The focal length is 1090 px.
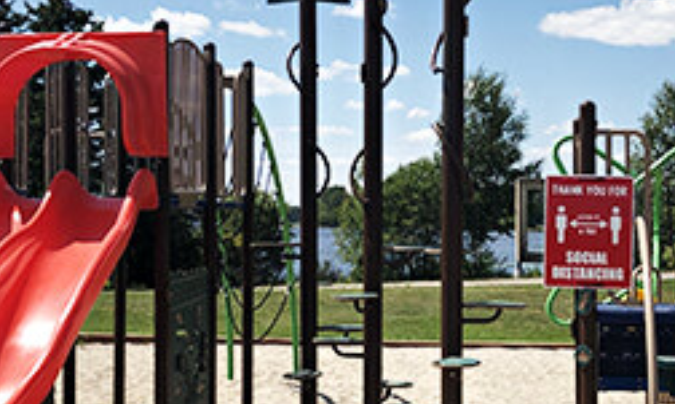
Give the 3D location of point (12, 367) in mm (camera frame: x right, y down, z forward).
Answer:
(-1920, 983, 6523)

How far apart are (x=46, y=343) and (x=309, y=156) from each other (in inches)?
126

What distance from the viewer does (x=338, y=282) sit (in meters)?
32.7

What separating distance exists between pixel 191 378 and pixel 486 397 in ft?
11.6

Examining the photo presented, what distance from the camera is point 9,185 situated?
8.47 meters

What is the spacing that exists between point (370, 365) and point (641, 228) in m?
2.75

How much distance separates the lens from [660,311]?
285 inches

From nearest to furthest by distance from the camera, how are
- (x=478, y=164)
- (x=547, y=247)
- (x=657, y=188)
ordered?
(x=547, y=247), (x=657, y=188), (x=478, y=164)

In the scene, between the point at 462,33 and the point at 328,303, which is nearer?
the point at 462,33

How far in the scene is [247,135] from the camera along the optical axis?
31.6 ft

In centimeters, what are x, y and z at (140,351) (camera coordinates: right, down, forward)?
(-268, 205, 1501)

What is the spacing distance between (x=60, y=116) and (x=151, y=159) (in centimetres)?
149

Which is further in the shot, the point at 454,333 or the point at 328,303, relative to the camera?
the point at 328,303

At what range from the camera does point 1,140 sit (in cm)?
830

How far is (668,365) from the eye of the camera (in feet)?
22.3

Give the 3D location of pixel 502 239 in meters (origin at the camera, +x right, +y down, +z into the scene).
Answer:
(7.11, 1.62, 46.62)

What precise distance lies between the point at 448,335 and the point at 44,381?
2716 millimetres

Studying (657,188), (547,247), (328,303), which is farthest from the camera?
(328,303)

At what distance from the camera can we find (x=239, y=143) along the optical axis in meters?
9.61

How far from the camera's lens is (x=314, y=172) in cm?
915

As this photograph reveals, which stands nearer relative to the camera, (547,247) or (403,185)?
(547,247)

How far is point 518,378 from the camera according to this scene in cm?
1227

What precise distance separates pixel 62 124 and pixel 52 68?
0.55 meters
